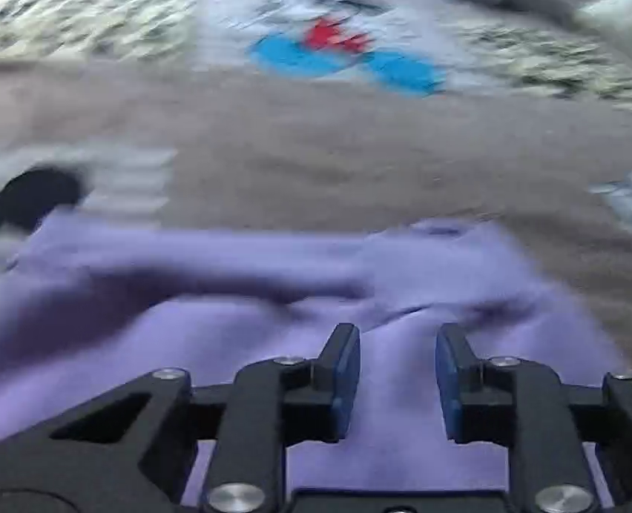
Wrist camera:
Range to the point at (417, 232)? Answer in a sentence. It's roughly 269 millimeters from the lens.
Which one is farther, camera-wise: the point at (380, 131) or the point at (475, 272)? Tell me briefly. the point at (380, 131)
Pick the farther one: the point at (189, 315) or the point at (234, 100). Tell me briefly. the point at (234, 100)
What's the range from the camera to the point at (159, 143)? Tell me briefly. Roughly 334 millimeters.
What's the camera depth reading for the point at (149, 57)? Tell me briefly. 444 millimeters or so.
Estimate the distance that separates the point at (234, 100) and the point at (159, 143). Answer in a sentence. It's about 84 millimeters.
